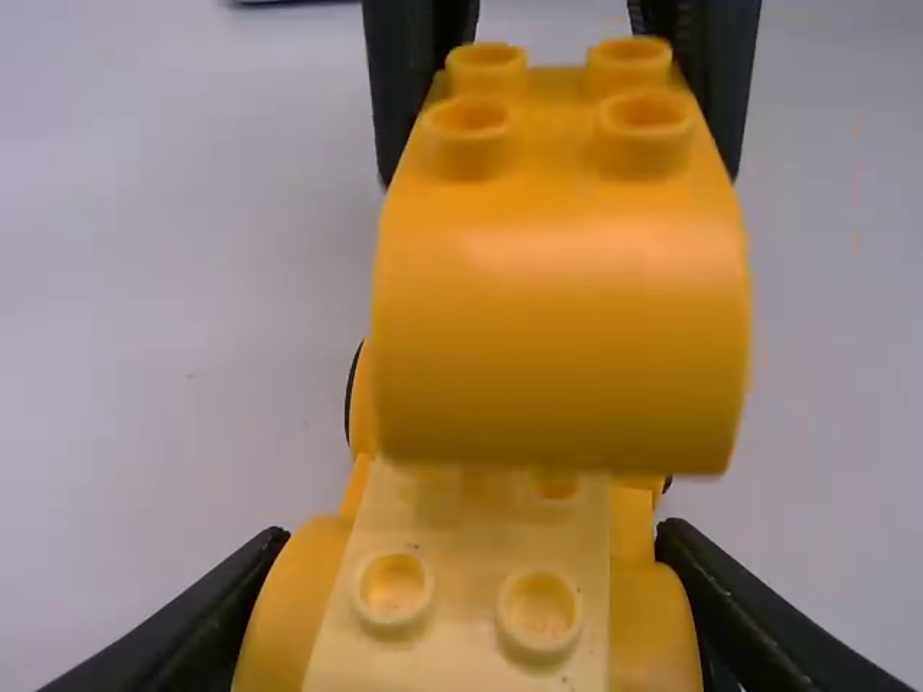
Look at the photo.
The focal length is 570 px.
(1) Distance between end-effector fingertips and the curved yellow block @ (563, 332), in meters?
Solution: About 0.057m
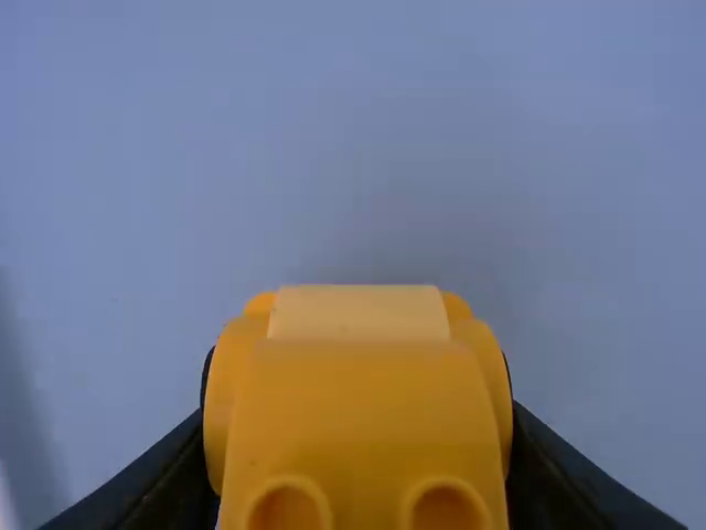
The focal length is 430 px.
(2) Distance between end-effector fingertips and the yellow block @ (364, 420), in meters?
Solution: About 0.031m
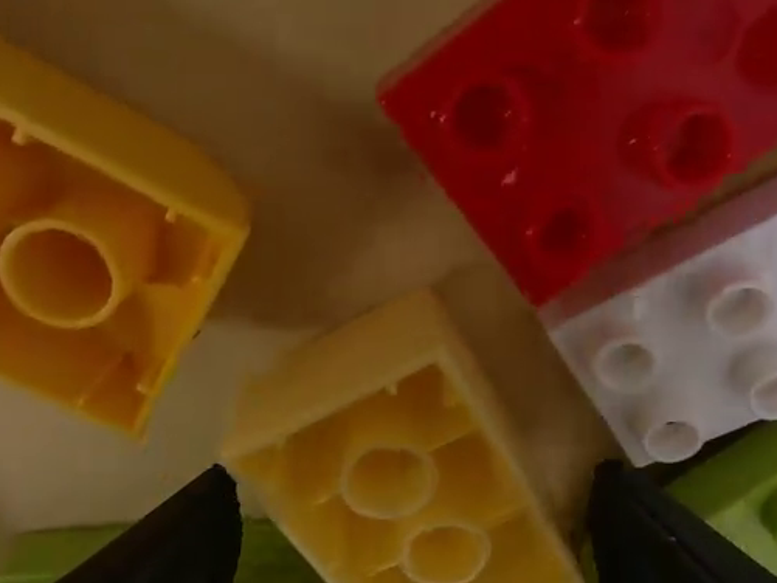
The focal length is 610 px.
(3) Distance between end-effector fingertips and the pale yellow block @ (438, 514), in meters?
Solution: About 0.008m
